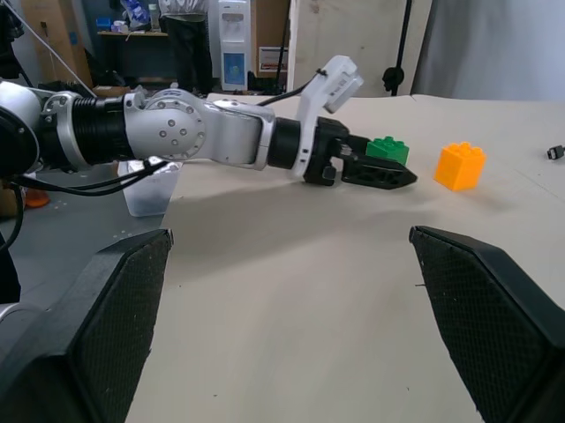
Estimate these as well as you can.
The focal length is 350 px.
Turning the photo upside down by spinning it 180 degrees, on which side would the green cube at x=389, y=149 appear, right or left? left
If you counted objects on each side of the photo's vertical midline, which side's count, right or left, would include the green cube at x=389, y=149? right
